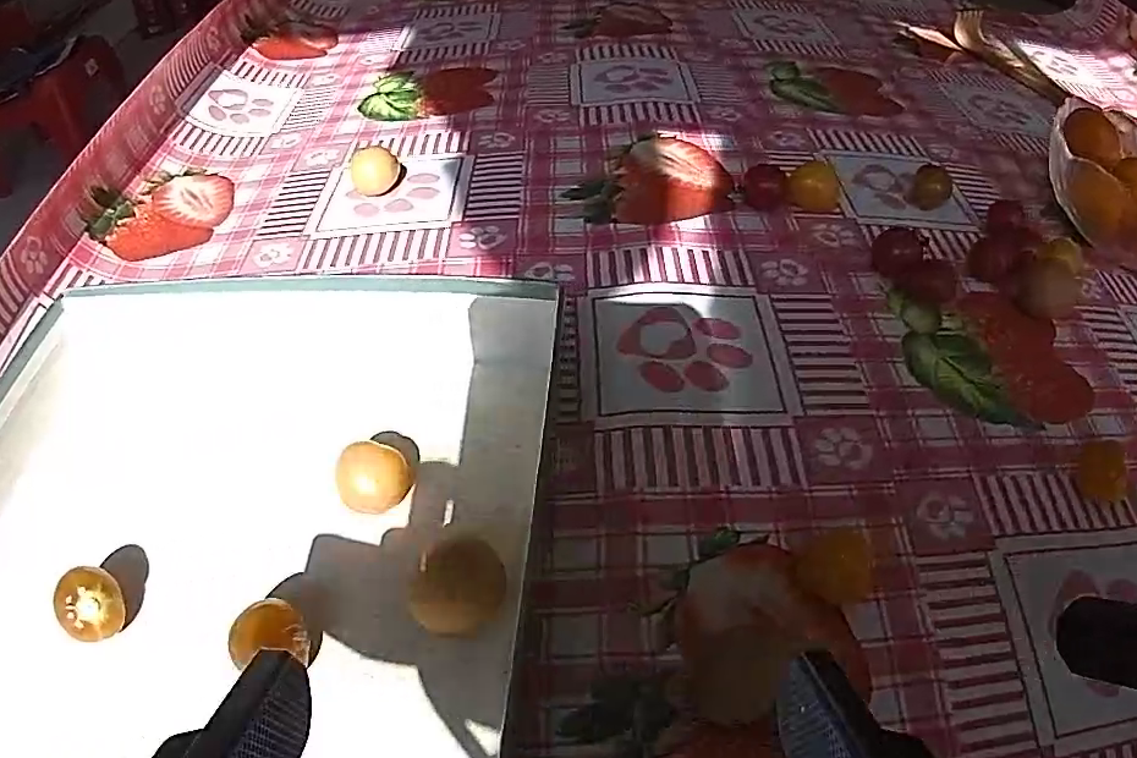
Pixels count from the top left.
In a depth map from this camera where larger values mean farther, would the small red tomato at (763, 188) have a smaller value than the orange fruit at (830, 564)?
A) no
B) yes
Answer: A) no
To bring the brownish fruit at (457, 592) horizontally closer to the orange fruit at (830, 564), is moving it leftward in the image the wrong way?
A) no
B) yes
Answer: B) yes
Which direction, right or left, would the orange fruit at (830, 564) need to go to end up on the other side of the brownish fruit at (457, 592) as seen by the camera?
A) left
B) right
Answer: A) left
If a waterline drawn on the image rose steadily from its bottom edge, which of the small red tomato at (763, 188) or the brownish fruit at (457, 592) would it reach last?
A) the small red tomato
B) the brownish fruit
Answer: A) the small red tomato
